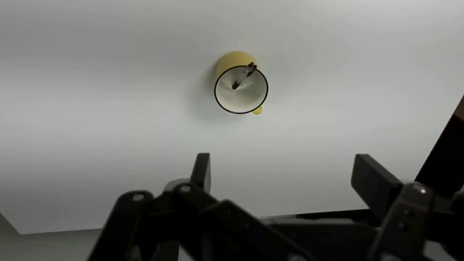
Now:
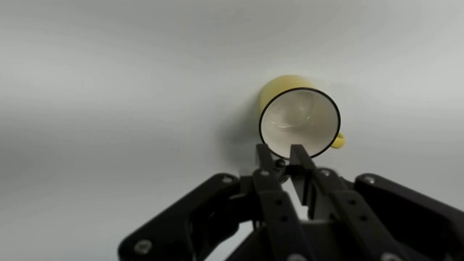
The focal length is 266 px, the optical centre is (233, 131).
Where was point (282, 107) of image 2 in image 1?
[231, 74]
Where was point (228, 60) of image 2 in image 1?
[190, 40]
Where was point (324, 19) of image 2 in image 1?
[258, 11]
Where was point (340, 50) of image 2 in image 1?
[271, 33]
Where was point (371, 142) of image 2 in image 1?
[294, 97]
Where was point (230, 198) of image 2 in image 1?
on the gripper
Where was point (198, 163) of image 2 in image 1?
[171, 117]
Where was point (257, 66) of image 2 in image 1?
[212, 45]
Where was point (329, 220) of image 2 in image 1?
on the gripper
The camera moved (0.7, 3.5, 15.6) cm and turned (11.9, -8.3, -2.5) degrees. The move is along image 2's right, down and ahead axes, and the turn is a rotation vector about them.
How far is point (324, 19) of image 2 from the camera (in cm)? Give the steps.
Match in image 1: (258, 11)
Lens distortion: small
Corrected for the turn = (258, 11) rotated by (-11.9, 8.3, 2.5) degrees = (299, 73)
Parallax in y = 73 − 19 = 54 px
Pixels from centre = 73 − 131 = -58 px
Depth = (focal length × move down − pixels from centre × move ahead) ÷ parallax = (266 × 3.5 − (-58) × 15.6) ÷ 54 = (931 − (-904.8)) ÷ 54 = 1835.8 ÷ 54 = 34.0 cm
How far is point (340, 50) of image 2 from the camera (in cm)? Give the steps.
Match in image 1: (271, 33)
Lens distortion: small
Corrected for the turn = (271, 33) rotated by (-11.9, 8.3, 2.5) degrees = (311, 93)
Parallax in y = 93 − 50 = 43 px
Pixels from centre = 93 − 131 = -38 px
Depth = (focal length × move down − pixels from centre × move ahead) ÷ parallax = (266 × 3.5 − (-38) × 15.6) ÷ 43 = (931 − (-592.8)) ÷ 43 = 1523.8 ÷ 43 = 35.4 cm
